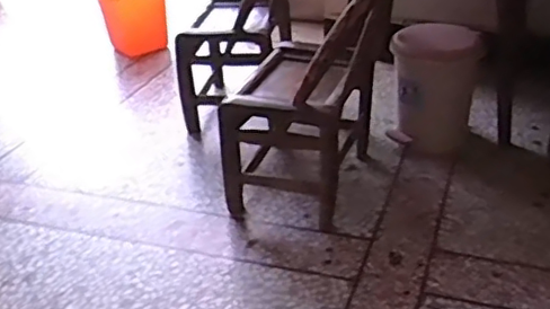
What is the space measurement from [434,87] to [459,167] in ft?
0.768

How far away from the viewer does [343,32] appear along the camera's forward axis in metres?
1.355

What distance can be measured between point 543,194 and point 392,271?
0.492 m

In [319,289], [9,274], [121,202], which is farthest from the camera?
[121,202]

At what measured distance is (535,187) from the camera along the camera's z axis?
5.331 ft

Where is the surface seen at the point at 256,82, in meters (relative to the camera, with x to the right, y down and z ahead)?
(-0.045, -0.187, 1.728)

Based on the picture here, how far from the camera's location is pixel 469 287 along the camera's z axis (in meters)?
1.332

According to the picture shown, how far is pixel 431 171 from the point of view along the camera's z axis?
1.760 m

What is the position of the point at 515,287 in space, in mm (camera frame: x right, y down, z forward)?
(511, 281, 1320)

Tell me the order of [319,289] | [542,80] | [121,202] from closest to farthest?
[319,289] → [121,202] → [542,80]

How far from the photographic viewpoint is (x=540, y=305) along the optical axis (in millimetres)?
1274

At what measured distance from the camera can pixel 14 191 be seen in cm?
186.5

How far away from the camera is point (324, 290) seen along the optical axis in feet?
4.514

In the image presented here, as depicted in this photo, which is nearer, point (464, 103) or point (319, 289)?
point (319, 289)

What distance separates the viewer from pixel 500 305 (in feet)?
4.212

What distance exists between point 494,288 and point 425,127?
597mm

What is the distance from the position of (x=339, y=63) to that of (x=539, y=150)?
651 millimetres

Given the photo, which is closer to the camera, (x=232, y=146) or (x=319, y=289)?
(x=319, y=289)

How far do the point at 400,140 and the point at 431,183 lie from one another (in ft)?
0.671

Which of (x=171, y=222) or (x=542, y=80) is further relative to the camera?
(x=542, y=80)

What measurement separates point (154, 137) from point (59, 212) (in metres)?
0.555

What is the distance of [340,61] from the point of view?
163.1cm

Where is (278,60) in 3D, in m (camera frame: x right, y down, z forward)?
(0.014, -0.257, 1.793)
